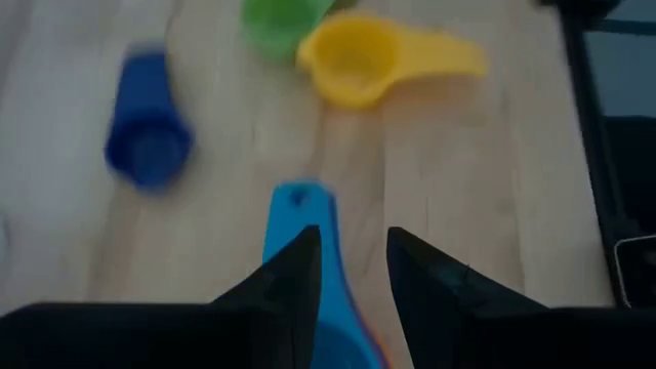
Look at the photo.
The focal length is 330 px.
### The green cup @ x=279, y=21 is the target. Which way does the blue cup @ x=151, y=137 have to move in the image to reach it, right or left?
right

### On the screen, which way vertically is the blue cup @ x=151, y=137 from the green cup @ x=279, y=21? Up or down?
down

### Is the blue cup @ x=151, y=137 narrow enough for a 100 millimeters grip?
yep

